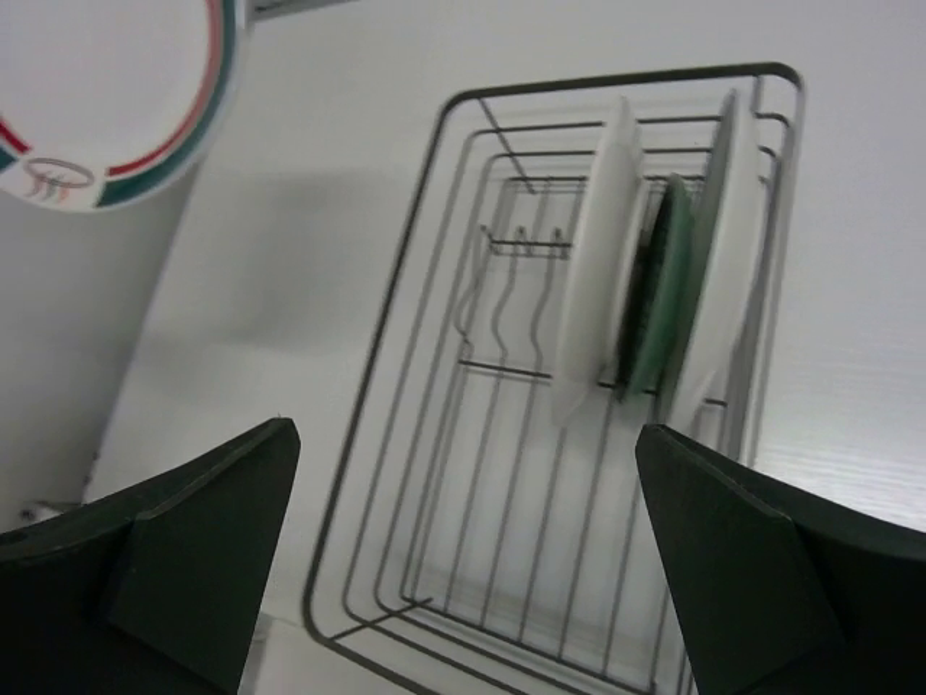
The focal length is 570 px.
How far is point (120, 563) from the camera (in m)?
0.075
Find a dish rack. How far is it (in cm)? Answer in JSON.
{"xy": [486, 558], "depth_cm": 43.5}
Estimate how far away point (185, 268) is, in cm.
70.7
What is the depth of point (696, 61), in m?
0.482
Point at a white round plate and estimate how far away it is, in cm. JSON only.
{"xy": [612, 210], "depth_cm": 27.9}
